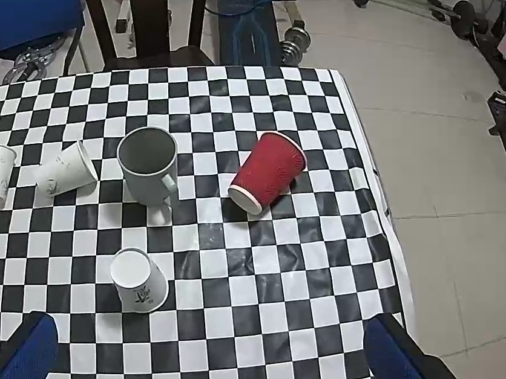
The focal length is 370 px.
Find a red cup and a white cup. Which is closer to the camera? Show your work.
Red cup: at (266, 170), depth ~ 54.9 cm
White cup: at (139, 280), depth ~ 44.6 cm
Comparison: 44.6 < 54.9
Closer to the camera: white cup
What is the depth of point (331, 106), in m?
0.71
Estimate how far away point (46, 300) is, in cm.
51.4
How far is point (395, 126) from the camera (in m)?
1.65
